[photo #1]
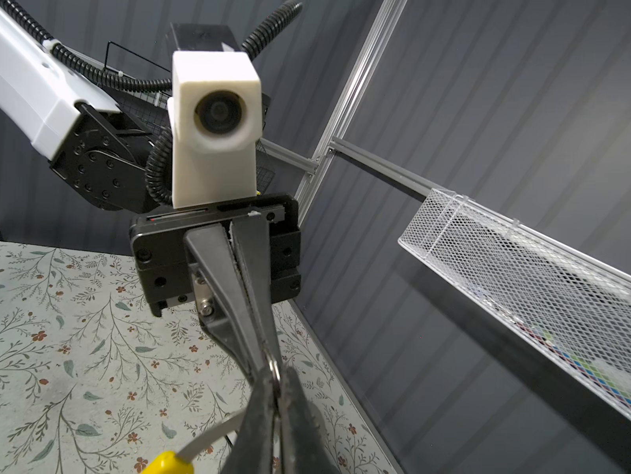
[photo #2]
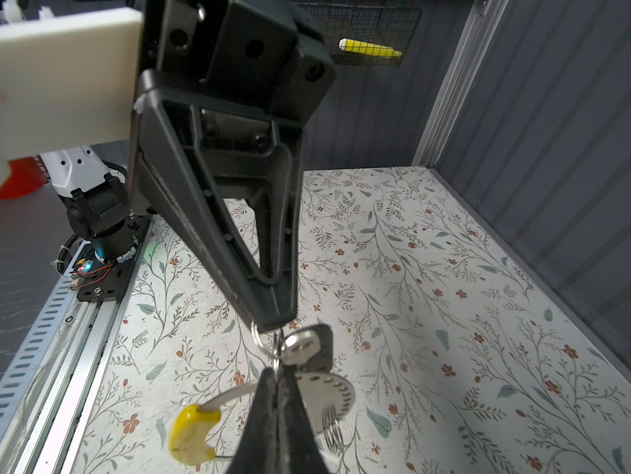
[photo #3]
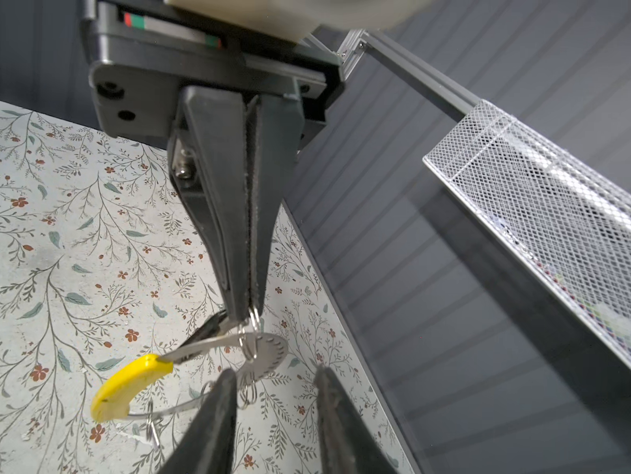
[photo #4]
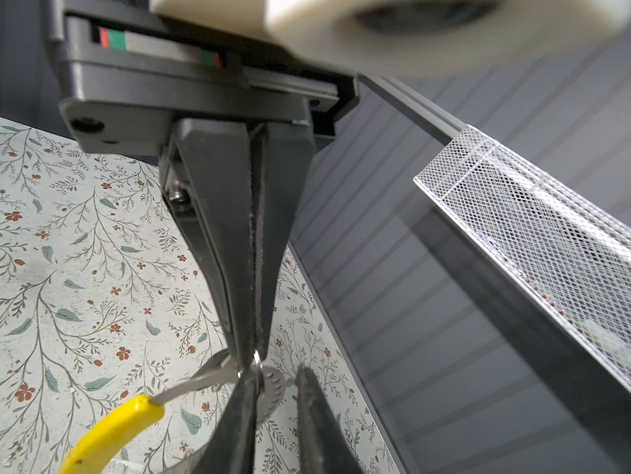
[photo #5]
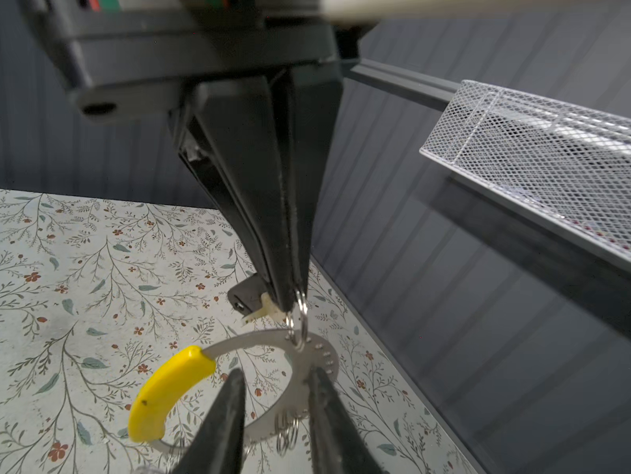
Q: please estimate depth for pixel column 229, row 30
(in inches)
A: 2.4 in
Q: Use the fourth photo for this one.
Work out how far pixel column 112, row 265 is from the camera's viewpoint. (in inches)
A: 15.2 in
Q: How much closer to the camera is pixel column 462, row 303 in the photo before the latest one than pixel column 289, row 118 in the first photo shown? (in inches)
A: 9.2 in
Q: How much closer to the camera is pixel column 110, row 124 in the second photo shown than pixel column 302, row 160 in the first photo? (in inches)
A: 28.3 in
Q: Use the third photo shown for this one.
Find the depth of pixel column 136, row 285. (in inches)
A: 14.8 in
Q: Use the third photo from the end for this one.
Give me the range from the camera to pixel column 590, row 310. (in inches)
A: 13.3 in
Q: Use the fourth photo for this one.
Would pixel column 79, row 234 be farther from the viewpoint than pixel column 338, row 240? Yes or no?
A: no
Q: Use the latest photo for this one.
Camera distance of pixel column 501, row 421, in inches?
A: 19.0 in
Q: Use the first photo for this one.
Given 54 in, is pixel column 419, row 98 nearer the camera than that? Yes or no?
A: yes
